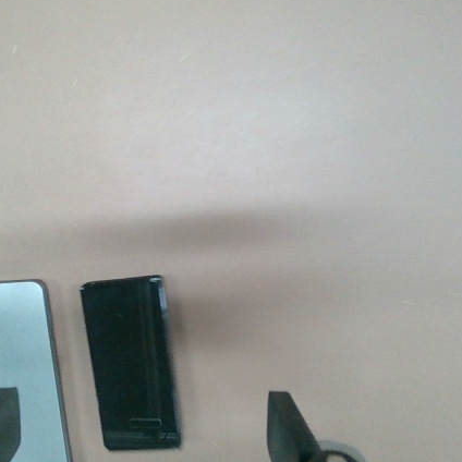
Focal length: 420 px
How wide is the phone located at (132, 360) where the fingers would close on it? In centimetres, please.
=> about 7.0 centimetres
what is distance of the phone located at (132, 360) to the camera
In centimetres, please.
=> about 36.5 centimetres
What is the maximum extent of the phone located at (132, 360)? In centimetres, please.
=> about 15.5 centimetres
